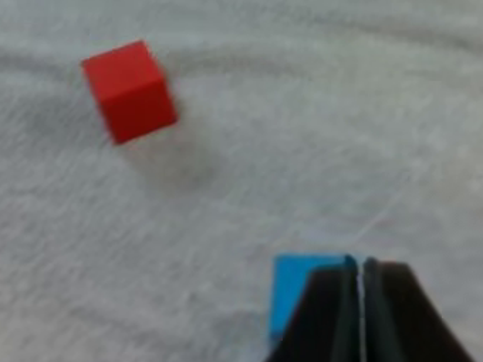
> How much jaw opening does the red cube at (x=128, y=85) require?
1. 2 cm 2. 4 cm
2
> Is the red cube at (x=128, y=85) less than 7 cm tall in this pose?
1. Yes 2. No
1
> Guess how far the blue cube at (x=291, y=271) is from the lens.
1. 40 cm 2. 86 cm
1
